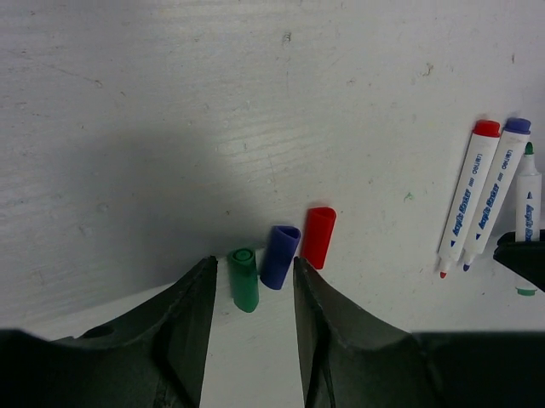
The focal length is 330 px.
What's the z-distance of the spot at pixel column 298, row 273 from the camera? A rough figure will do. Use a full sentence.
From the viewpoint of this photo, the spot at pixel column 298, row 273 is 5 inches away.
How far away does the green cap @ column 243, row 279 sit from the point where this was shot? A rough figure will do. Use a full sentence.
Seen from the camera, the green cap @ column 243, row 279 lies at a depth of 6 inches.
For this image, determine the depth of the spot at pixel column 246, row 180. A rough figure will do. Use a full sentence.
Along the camera's viewing axis, the spot at pixel column 246, row 180 is 5 inches out.
